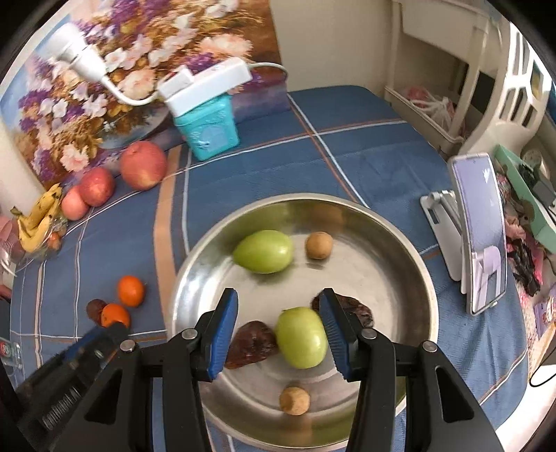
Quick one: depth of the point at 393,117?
roughly 11.6in
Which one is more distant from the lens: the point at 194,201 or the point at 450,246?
the point at 194,201
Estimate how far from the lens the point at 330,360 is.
roughly 6.2in
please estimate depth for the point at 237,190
roughly 9.7in
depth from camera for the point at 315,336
roughly 5.5in
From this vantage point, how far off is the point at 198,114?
roughly 8.8in
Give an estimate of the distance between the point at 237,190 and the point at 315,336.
roughly 7.1in
